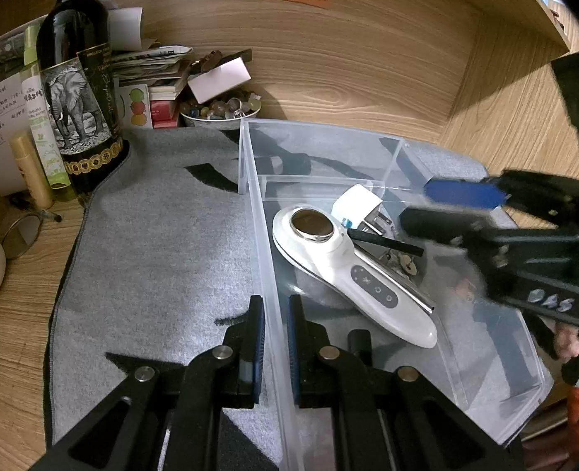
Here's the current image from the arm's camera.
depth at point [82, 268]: 16 cm
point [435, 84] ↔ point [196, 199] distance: 49 cm
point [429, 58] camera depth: 33 cm
